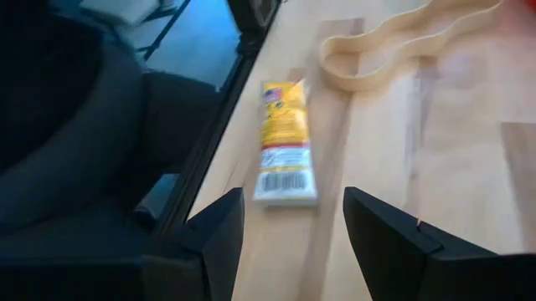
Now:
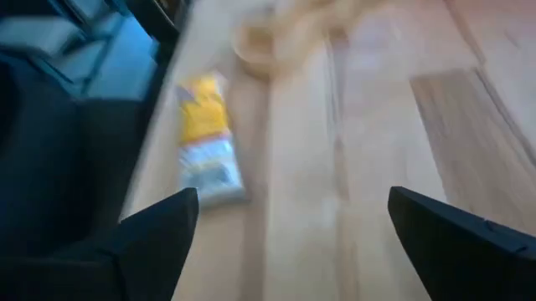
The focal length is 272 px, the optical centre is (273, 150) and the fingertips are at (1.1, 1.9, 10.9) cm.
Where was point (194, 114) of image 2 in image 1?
[275, 116]
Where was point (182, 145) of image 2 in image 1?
[262, 144]
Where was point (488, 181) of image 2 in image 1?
out of view
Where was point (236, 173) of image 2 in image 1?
[311, 182]
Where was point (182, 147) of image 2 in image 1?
[261, 146]
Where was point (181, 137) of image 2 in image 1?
[260, 136]
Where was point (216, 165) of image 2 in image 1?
[292, 170]
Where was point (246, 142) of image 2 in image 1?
[320, 152]
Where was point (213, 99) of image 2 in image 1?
[296, 105]
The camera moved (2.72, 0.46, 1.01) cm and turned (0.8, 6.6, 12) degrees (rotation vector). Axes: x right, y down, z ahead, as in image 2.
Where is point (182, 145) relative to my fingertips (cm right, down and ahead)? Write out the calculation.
Same point in image 1: (262, 144)
Lens distortion: small
Without the rotation = (262, 144) rotated by (-0.8, -6.6, -12) degrees = (230, 153)
Parallax in x = 230 - 182 = 48 px
Pixels from centre = 230 - 273 = -43 px
Depth = (focal length * move right - pixels from centre * move ahead) / parallax = (272 * 2.72 - (-43) * 1.01) / 48 = (739.84 - (-43.43)) / 48 = 783.27 / 48 = 16.3 cm
Right of the camera = (x - centre x) * depth / focal length = (182 - 273) * 16.3 / 272 = -5.5 cm
Down from the camera = (y - centre y) * depth / focal length = (145 - 150) * 16.3 / 272 = -0.3 cm
Offset = (right, down, depth) - fingertips = (-5.5, -0.3, 16.3) - (1.1, 1.9, 10.9) = (-6.6, -2.2, 5.4) cm
Between the fingers? no
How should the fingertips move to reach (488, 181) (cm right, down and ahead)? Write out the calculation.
Same point in image 1: out of view, so can't triangulate
Depth ~ 12.3 cm
Right of the camera ~ 9.9 cm
Down from the camera ~ 1.4 cm
Offset = (right, down, depth) - fingertips = (9.9, 1.4, 12.3) - (1.1, 1.9, 10.9) = (8.8, -0.5, 1.4) cm
Between the fingers? no
